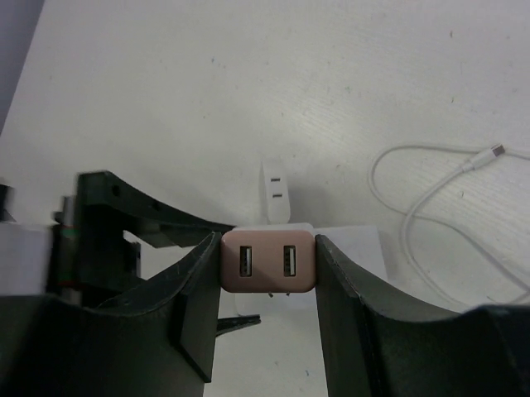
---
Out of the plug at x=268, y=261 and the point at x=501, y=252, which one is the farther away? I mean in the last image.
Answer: point at x=501, y=252
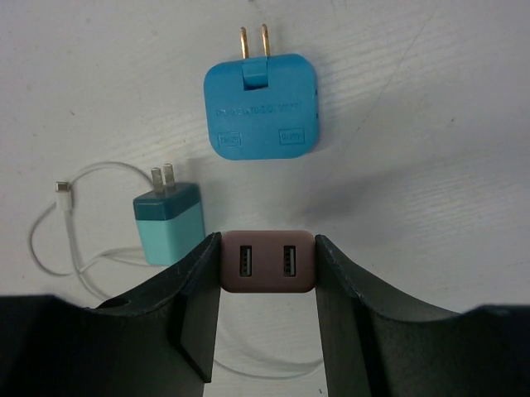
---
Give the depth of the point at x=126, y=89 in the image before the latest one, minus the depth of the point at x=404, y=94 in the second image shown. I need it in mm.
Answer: 240
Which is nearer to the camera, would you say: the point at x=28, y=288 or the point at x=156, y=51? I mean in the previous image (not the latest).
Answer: point at x=28, y=288
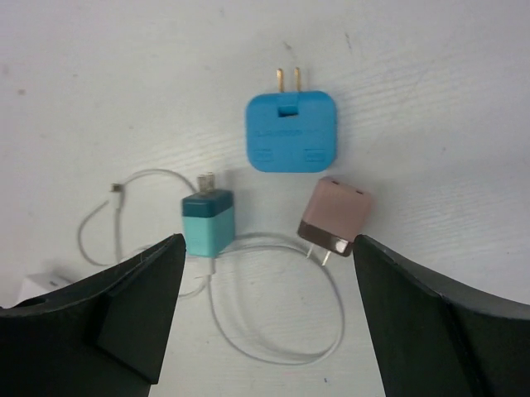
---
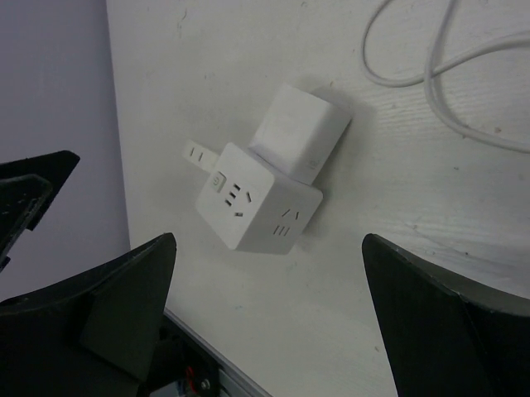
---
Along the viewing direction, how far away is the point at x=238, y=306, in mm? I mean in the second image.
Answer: 244
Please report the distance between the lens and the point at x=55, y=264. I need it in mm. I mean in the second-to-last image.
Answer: 351
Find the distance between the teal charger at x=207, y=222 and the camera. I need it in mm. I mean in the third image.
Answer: 235
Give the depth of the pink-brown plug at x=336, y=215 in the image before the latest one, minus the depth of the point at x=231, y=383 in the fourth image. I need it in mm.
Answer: -186
